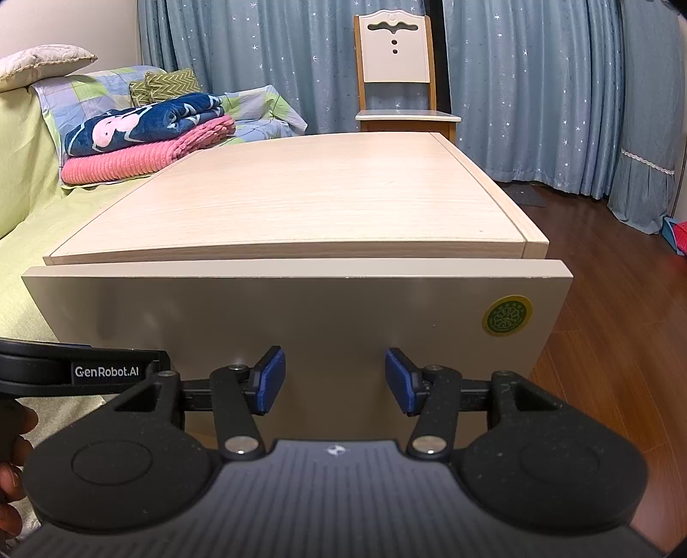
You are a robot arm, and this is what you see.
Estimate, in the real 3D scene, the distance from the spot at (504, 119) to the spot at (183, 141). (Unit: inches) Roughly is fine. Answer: 54
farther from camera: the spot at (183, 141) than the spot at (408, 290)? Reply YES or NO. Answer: YES
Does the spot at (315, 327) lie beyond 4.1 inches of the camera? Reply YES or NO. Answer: YES
